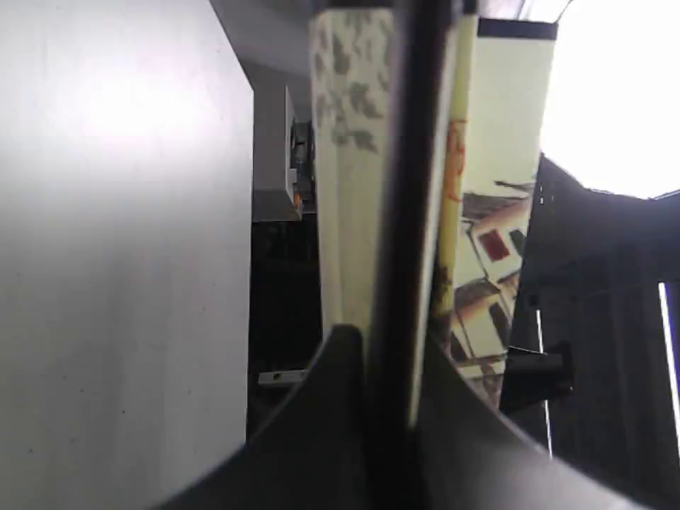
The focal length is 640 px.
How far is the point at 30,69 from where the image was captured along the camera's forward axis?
23.7 centimetres

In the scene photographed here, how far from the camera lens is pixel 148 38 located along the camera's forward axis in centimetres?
36.4

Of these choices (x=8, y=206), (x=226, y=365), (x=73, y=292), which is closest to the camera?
(x=8, y=206)

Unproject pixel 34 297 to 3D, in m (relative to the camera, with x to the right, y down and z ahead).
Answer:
(-0.113, 0.015, 0.244)

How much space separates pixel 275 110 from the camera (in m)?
2.192

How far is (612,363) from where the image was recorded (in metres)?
4.930

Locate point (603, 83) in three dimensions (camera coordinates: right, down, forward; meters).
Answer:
(1.116, -0.726, 2.634)

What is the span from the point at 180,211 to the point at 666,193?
9.175ft

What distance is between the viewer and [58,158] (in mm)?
259

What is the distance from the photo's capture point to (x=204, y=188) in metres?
0.484

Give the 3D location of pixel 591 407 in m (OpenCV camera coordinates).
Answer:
(2.060, 1.248, 5.263)

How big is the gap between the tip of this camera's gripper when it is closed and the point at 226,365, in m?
0.452

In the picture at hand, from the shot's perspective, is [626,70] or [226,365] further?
[626,70]

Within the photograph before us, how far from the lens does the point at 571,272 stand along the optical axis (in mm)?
5111

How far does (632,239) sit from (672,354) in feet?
2.759

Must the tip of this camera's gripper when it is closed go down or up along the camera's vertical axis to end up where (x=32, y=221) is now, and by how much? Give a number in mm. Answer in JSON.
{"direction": "up", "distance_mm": 35}

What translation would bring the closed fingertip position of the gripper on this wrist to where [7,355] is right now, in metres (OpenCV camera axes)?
(-0.120, 0.012, 0.104)

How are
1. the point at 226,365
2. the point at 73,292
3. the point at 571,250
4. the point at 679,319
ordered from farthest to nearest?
1. the point at 571,250
2. the point at 679,319
3. the point at 226,365
4. the point at 73,292

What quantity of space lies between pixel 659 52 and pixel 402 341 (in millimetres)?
2900

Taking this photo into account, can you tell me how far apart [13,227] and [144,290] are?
0.134 m

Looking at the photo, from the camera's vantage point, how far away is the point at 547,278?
5.337 m

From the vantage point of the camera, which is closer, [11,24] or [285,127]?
[11,24]

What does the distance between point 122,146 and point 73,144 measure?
0.055 metres

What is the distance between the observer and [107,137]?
1.010 ft

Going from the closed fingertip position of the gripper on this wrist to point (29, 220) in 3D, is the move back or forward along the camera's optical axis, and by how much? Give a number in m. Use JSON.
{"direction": "forward", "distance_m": 0.116}

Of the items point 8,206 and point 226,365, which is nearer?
point 8,206

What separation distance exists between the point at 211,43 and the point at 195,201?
0.138m
